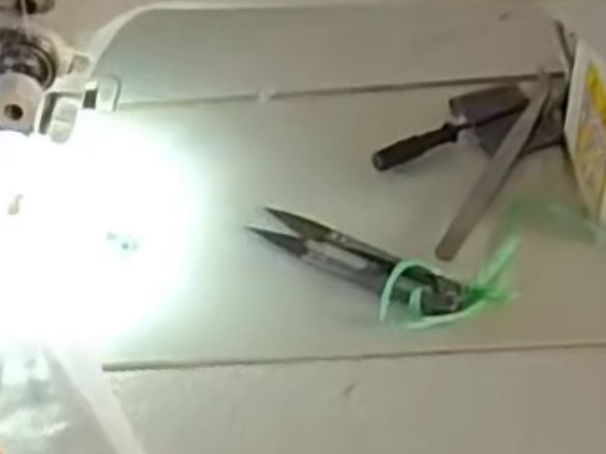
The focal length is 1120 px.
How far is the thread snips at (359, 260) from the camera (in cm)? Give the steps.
Edges: (266, 211), (469, 297)
Actual size across the view ≈ 9.3 cm
Size in pixels = sqrt((469 - 266)^2 + (297 - 211)^2) = 220 px
Distance from the camera = focal length * actual size / size in pixels = 1120 * 9.3 / 220 = 47.3 cm
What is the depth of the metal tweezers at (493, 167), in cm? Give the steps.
Edges: (553, 76), (442, 262)
Actual size across the view ≈ 9.8 cm
Size in pixels = sqrt((553 - 442)^2 + (262 - 76)^2) = 217 px
Distance from the camera = focal length * actual size / size in pixels = 1120 * 9.8 / 217 = 50.6 cm
